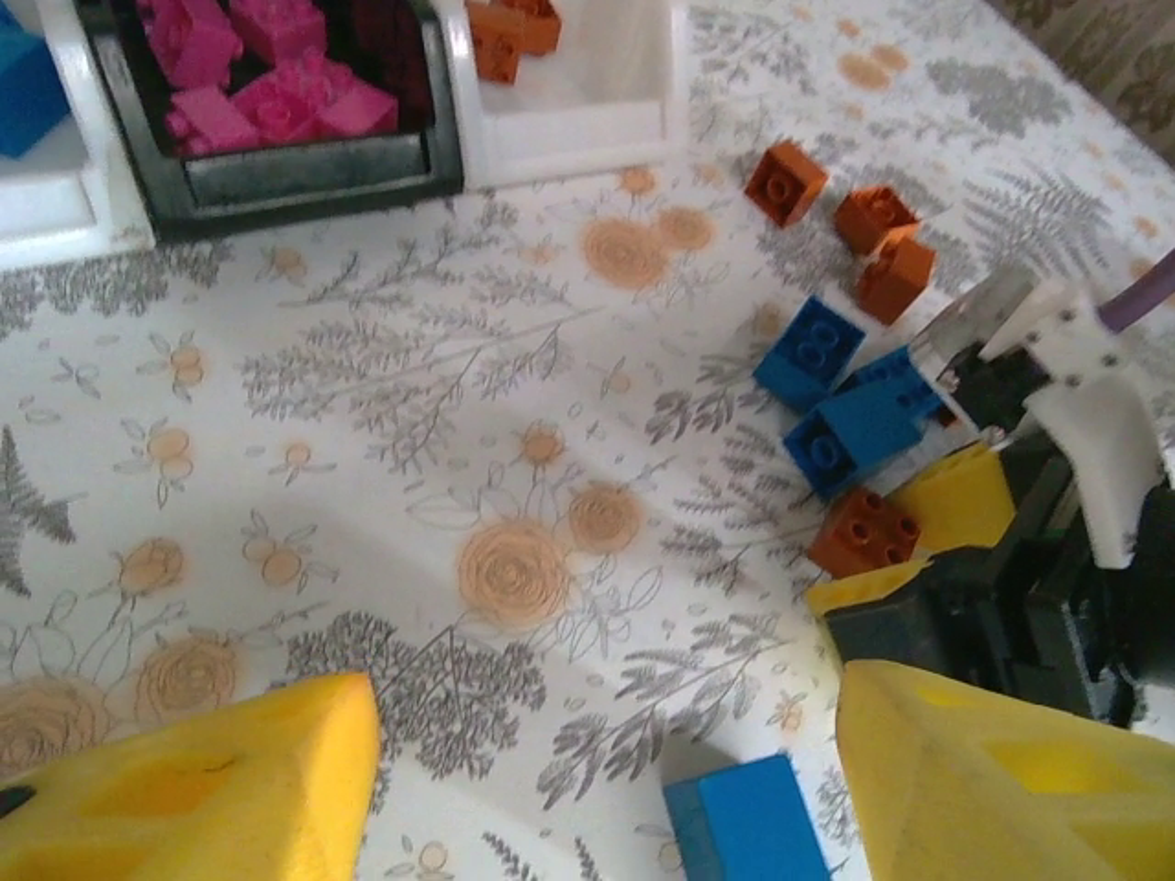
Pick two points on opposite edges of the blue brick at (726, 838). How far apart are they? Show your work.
Real size: about 4.1 cm
Endpoints: (679, 852), (808, 815)
Size in the image = sqrt((808 - 679)^2 + (852 - 815)^2) = 134 px
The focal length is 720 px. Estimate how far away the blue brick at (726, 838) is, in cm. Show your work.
Distance = focal length * real size / size in the image = 720 * 4.1 / 134 = 22.0 cm
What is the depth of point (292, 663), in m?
0.223
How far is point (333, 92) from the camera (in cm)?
31.6
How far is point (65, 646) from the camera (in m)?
0.210
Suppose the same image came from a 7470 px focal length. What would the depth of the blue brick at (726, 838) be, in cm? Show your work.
Distance = focal length * real size / size in the image = 7470 * 4.1 / 134 = 228.6 cm
